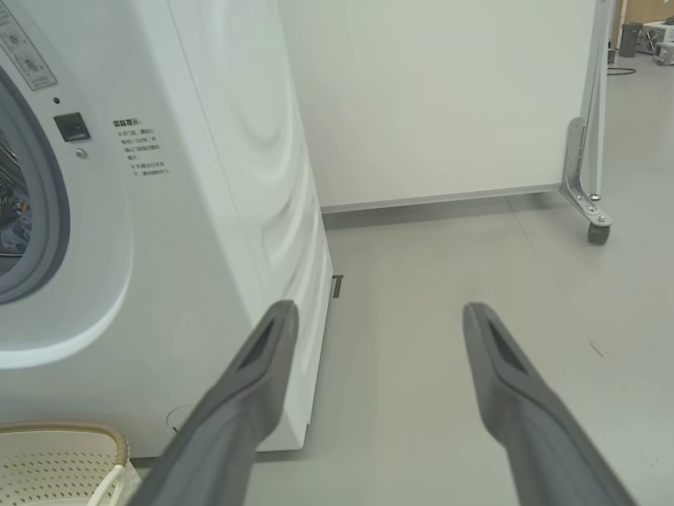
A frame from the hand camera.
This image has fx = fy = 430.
**does the surface at column 587, row 339 sit further than 100 cm away from the lens**
No.

**does the surface at column 418, row 372 sit further than 100 cm away from the lens**
No.

**does the surface at column 620, row 276 sit further than 50 cm away from the lens**
Yes.

**does the surface at column 2, row 379 sit further than 21 cm away from the lens**
Yes.

**does the surface at column 395, row 232 sit further than 70 cm away from the lens**
Yes.

